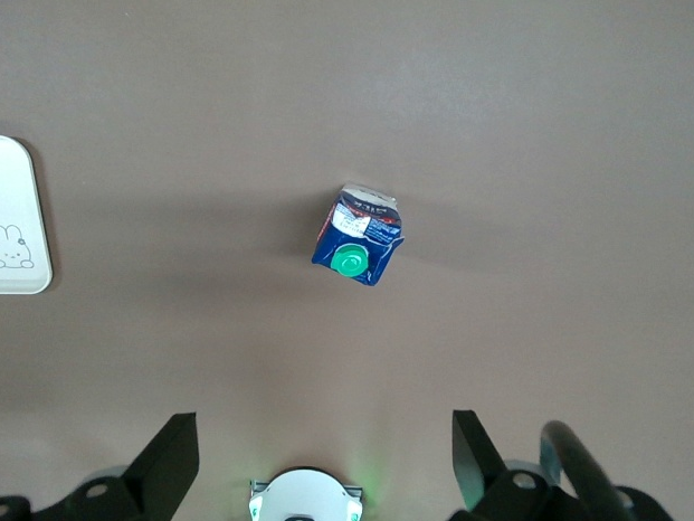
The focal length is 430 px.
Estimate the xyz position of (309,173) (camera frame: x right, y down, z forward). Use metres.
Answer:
(-0.051, -0.117, 0.585)

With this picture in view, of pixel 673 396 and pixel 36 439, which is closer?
pixel 673 396

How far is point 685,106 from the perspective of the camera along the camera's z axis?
0.55 meters

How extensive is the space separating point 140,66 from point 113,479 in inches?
22.59

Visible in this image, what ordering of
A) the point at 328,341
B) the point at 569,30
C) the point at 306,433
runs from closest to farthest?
the point at 569,30 → the point at 328,341 → the point at 306,433

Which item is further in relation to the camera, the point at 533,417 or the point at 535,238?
the point at 533,417

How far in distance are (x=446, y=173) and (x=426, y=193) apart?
3.8 centimetres

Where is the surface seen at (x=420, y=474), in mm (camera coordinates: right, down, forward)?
(123, 357, 716)

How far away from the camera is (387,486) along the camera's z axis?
0.72 meters

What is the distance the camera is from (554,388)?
2.184 ft

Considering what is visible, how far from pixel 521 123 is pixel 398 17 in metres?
0.21

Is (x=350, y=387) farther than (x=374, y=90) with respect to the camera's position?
Yes

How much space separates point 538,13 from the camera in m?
0.53

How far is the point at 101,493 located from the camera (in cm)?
10.3

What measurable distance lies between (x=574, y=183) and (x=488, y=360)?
0.930 feet

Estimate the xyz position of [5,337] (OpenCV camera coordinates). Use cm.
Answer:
(-52.1, 11.7, 66.1)

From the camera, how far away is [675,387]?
66.1 centimetres

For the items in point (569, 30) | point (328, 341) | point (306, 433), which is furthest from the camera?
point (306, 433)

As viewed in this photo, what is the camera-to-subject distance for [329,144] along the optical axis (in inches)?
22.62

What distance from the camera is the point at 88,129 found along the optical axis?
57.5cm

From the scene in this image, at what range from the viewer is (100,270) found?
0.63 metres

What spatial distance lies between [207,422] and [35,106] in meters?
0.51

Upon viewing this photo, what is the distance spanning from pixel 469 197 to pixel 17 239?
63.6 centimetres
